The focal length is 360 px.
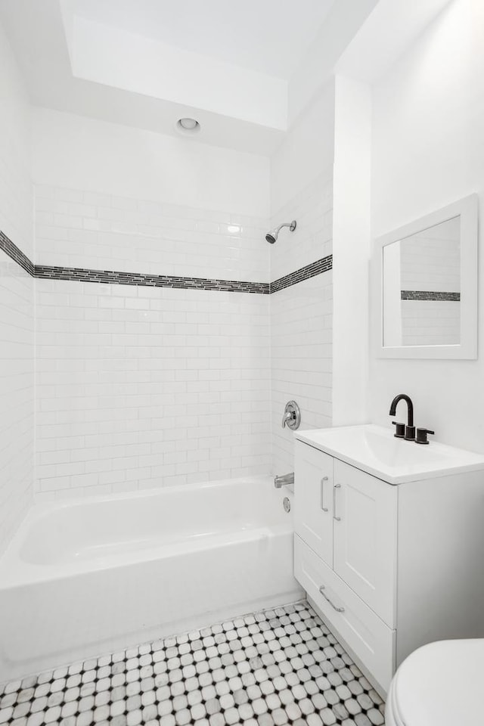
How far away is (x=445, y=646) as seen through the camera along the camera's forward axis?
93cm

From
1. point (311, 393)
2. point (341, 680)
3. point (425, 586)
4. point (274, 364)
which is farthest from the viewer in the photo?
point (274, 364)

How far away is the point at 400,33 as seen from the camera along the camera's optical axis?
64.8 inches

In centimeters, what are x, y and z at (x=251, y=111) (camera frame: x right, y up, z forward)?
(6, 156, 222)

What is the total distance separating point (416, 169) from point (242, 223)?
1223 millimetres

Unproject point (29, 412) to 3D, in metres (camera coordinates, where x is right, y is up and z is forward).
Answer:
(-1.22, -0.29, 2.06)

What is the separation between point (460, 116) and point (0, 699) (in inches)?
114

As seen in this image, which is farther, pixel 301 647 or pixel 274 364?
pixel 274 364

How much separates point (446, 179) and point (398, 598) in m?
1.62

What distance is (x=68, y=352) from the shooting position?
2201mm

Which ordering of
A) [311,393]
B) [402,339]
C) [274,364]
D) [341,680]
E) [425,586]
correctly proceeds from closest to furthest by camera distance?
[425,586], [341,680], [402,339], [311,393], [274,364]

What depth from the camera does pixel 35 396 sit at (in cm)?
215

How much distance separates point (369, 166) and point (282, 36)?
0.87 m

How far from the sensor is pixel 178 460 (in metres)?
2.45

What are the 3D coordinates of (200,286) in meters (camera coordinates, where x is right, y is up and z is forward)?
(-0.29, 0.53, 2.47)

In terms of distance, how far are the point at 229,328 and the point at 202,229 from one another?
2.33 feet

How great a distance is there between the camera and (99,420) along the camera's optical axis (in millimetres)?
2275

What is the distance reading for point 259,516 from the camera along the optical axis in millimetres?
2455

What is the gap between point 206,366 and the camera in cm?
251

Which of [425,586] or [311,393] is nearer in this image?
[425,586]

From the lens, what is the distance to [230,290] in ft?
8.39

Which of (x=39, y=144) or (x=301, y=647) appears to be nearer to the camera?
(x=301, y=647)

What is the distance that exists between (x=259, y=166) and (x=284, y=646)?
2.88 meters
